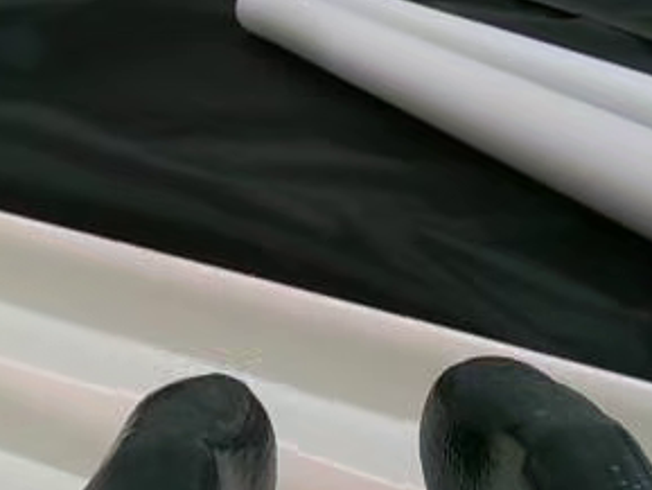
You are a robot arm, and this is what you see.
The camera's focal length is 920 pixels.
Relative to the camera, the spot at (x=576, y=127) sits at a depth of 0.352 metres.
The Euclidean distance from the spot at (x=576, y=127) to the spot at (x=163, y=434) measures 0.301 metres.
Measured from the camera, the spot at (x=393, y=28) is 0.434 metres away.
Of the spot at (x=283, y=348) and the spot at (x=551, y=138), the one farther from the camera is the spot at (x=551, y=138).
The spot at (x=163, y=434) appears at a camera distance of 0.077 metres.
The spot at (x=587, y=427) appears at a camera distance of 0.077 metres.
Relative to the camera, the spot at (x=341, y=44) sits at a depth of 0.433 metres.
